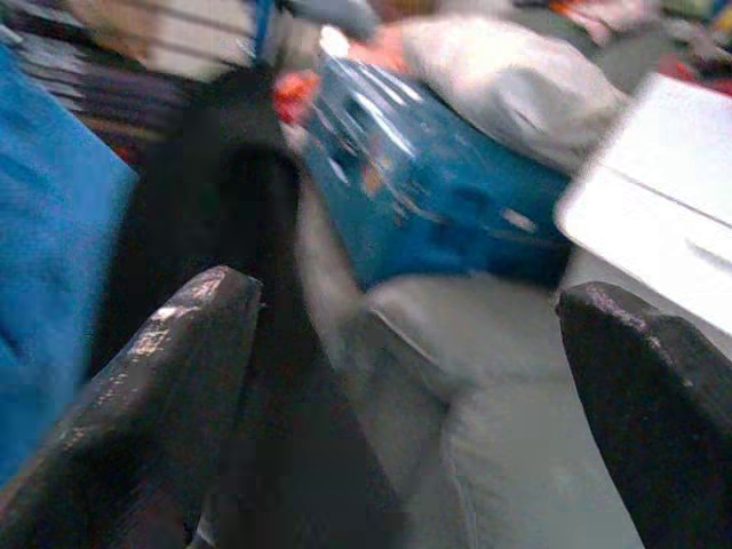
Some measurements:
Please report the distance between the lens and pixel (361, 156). I'd estimate 78.4 cm.
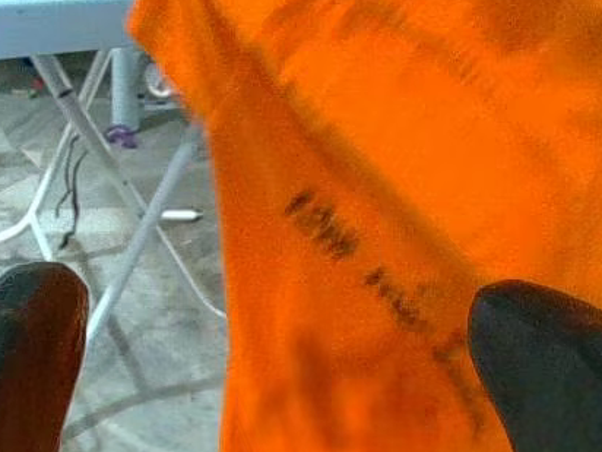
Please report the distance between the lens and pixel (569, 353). I'd estimate 7.8 cm.
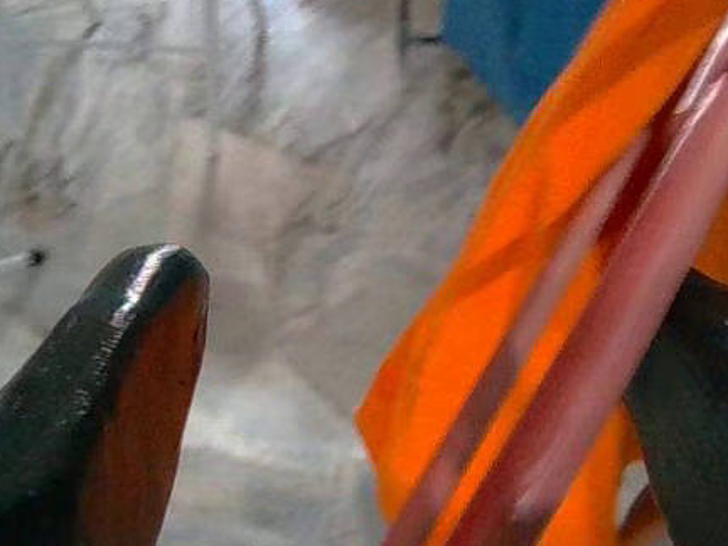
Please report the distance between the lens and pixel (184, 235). I'd estimate 111.0 cm.
